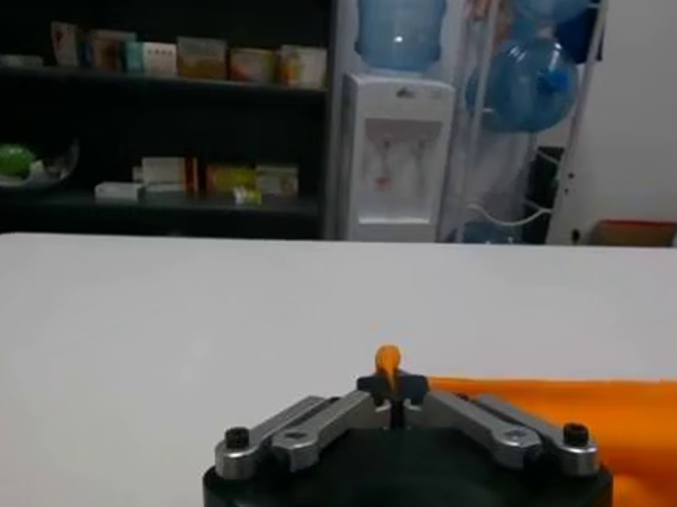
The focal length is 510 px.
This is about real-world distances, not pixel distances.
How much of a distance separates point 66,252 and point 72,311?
12.0cm

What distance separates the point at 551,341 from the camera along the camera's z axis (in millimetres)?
418

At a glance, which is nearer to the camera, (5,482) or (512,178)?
(5,482)

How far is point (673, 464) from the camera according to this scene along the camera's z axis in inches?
8.62

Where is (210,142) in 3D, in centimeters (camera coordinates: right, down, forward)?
(-44.9, -39.2, 183.6)

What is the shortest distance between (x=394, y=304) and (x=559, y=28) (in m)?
1.482

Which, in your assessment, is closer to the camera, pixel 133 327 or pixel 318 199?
pixel 133 327

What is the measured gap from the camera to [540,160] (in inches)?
74.58

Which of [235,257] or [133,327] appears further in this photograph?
[235,257]

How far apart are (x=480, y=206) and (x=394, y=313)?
1716 millimetres

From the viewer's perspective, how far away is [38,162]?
5.087 feet

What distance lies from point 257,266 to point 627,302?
371mm

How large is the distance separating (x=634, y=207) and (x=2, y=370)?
7.713 ft

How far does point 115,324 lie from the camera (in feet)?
1.353

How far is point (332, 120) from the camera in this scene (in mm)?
1722

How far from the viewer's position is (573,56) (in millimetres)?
1557

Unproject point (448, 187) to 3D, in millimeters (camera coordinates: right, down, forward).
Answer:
(431, -256, 1973)

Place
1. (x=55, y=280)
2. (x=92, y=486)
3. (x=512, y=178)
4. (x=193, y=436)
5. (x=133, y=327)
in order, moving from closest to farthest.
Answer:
(x=92, y=486)
(x=193, y=436)
(x=133, y=327)
(x=55, y=280)
(x=512, y=178)

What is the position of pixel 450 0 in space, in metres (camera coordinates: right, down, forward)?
(0.387, -0.870, 1.747)

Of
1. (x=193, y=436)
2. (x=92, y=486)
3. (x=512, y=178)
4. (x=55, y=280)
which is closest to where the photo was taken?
(x=92, y=486)

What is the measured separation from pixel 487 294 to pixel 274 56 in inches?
55.36

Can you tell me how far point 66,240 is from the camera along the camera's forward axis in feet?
1.804

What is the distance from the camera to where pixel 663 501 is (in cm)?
22.2
